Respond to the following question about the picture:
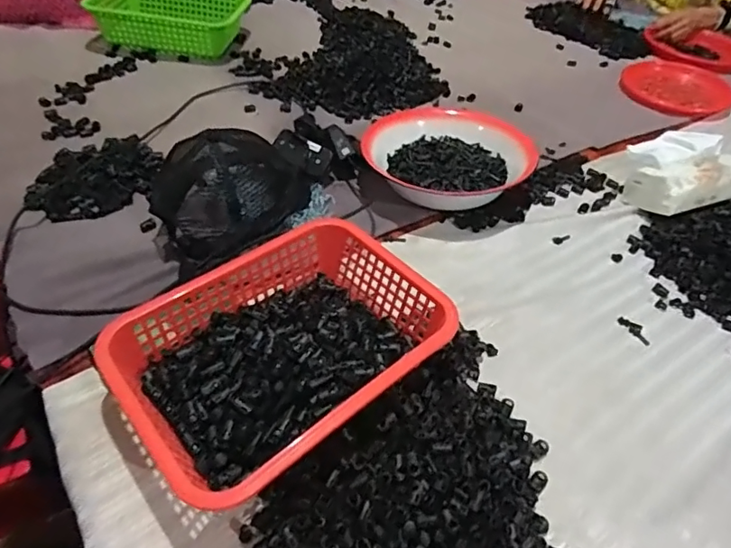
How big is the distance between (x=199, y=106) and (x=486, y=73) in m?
0.61

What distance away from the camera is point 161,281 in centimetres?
62.8

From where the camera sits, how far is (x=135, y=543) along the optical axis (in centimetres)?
43.8

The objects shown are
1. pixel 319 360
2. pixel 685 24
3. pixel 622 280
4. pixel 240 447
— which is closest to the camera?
pixel 240 447

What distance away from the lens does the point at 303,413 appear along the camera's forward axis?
49.3 cm

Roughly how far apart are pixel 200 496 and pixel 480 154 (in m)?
0.64

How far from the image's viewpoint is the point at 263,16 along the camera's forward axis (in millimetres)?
1232

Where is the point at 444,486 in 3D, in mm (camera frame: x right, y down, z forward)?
(67, 180, 453)

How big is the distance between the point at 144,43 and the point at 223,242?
25.50 inches

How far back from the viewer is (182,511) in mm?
457

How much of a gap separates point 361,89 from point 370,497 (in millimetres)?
740

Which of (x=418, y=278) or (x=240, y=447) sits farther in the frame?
(x=418, y=278)

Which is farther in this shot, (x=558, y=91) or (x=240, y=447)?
(x=558, y=91)

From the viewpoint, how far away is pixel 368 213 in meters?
0.74

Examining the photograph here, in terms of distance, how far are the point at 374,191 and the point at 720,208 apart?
1.643ft

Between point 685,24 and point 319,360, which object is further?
point 685,24

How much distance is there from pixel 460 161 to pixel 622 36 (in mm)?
750

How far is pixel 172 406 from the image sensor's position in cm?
48.7

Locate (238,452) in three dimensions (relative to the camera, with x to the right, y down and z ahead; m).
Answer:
(-0.110, 0.154, 0.462)

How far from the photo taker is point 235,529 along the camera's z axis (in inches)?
17.58

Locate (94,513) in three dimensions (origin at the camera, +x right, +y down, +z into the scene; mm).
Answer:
(-227, 200, 448)

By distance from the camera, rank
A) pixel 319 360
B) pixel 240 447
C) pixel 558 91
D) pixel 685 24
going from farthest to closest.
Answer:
pixel 685 24
pixel 558 91
pixel 319 360
pixel 240 447

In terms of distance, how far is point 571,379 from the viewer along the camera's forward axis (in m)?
0.59
